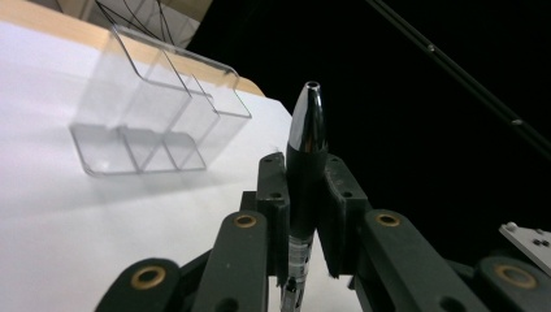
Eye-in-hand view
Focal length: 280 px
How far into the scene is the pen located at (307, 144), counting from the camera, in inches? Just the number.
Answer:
3.3
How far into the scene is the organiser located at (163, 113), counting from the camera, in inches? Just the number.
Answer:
8.4
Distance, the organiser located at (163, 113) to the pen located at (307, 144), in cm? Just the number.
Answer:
16.2
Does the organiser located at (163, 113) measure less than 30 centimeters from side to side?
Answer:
Yep.
